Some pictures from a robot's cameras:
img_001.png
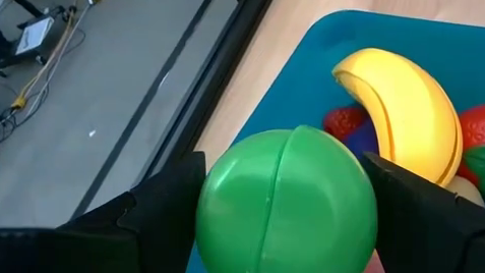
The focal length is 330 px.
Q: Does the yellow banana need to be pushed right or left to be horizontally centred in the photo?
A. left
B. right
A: A.
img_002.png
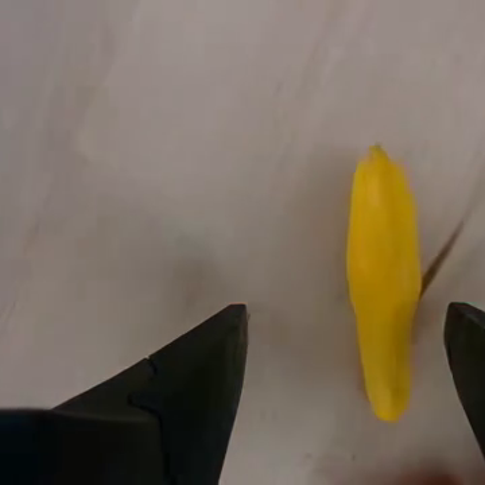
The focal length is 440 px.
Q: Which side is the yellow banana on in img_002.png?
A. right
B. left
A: A.
